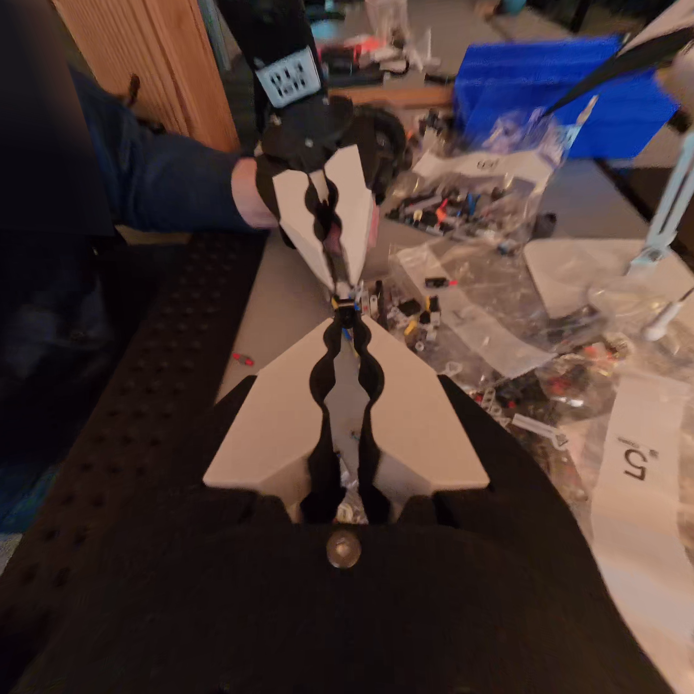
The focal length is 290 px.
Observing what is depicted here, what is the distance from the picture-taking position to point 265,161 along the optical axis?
0.719ft

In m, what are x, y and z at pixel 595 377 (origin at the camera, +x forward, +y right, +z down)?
(0.232, 0.198, 0.024)

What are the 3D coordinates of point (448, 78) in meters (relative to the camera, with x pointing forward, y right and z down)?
(0.592, 0.206, -0.546)

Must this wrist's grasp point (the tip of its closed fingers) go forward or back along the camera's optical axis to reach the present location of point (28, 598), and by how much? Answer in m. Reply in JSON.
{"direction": "forward", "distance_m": 0.024}

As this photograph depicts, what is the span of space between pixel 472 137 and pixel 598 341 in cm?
35.3

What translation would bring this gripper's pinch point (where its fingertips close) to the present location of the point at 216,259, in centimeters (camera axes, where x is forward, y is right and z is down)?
(19.4, -15.5, -8.9)

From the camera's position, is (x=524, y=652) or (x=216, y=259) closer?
(x=524, y=652)

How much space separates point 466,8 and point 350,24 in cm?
46.0

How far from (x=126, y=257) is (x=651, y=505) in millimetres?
674

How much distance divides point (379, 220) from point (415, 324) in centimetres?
19.3

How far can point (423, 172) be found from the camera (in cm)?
42.7

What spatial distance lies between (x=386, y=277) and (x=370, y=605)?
0.33m

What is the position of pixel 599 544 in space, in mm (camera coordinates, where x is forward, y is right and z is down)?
(165, 143, 112)

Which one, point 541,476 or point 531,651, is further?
point 541,476

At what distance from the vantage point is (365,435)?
0.261ft

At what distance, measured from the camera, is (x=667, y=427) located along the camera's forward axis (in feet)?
0.67

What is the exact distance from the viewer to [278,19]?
0.546 feet

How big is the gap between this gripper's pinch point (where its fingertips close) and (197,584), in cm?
12.2

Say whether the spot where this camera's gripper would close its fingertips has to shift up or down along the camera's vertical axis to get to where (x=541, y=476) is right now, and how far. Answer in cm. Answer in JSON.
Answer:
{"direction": "down", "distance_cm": 4.4}

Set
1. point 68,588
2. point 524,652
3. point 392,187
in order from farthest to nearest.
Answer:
1. point 392,187
2. point 68,588
3. point 524,652

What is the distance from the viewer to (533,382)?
24.1 centimetres

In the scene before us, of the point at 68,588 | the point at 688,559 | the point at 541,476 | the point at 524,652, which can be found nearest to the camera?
the point at 524,652

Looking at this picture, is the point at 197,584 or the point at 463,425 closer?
the point at 197,584

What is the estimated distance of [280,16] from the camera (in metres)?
0.17

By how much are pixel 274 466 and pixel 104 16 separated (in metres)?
0.80

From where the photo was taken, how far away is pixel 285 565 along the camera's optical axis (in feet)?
0.15

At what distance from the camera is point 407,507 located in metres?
0.06
